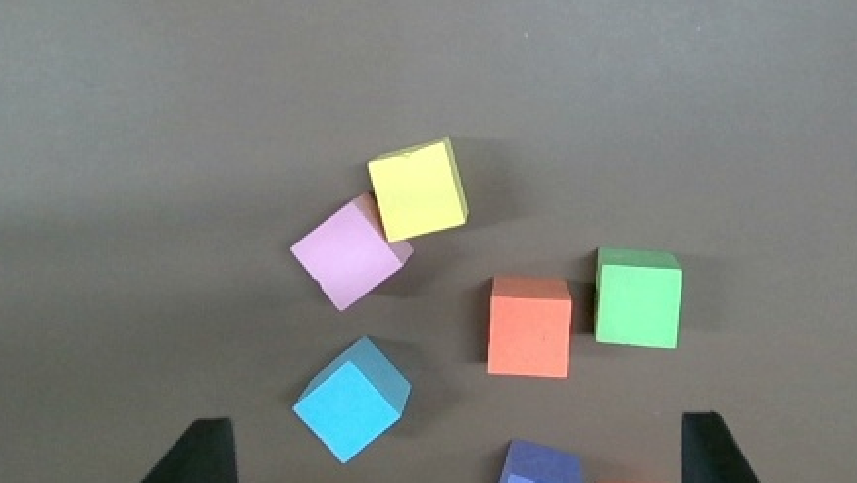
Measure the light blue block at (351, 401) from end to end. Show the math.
Actual span ≈ 7.6 cm
Opposite edges: (317, 434), (392, 365)
Apparent span = sqrt((392 - 317)^2 + (434 - 365)^2) = 102 px
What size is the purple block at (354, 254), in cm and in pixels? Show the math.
Actual span ≈ 6.1 cm
Opposite edges: (328, 218), (377, 284)
Apparent span = sqrt((377 - 328)^2 + (284 - 218)^2) = 82 px
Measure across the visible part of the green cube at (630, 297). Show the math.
Actual span ≈ 6.1 cm
Opposite edges: (597, 295), (679, 300)
Apparent span = sqrt((679 - 597)^2 + (300 - 295)^2) = 82 px
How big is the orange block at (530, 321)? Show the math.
Actual span ≈ 7.5 cm
Opposite edges: (528, 375), (532, 277)
Apparent span = sqrt((532 - 528)^2 + (375 - 277)^2) = 98 px
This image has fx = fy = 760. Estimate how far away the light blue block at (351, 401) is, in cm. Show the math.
Depth = focal length * actual span / apparent span = 760 * 7.6 / 102 = 56.6 cm
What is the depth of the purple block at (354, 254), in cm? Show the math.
Depth = focal length * actual span / apparent span = 760 * 6.1 / 82 = 56.5 cm
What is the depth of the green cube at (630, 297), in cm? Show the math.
Depth = focal length * actual span / apparent span = 760 * 6.1 / 82 = 56.5 cm
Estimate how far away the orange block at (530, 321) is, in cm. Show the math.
Depth = focal length * actual span / apparent span = 760 * 7.5 / 98 = 58.2 cm
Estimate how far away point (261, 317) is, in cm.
62.8
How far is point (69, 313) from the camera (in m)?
0.63
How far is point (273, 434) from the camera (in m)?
0.64
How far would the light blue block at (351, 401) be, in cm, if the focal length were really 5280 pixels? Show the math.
Depth = focal length * actual span / apparent span = 5280 * 7.6 / 102 = 393.4 cm
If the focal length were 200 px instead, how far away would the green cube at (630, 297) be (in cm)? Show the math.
Depth = focal length * actual span / apparent span = 200 * 6.1 / 82 = 14.9 cm
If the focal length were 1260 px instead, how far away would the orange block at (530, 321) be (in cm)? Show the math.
Depth = focal length * actual span / apparent span = 1260 * 7.5 / 98 = 96.4 cm
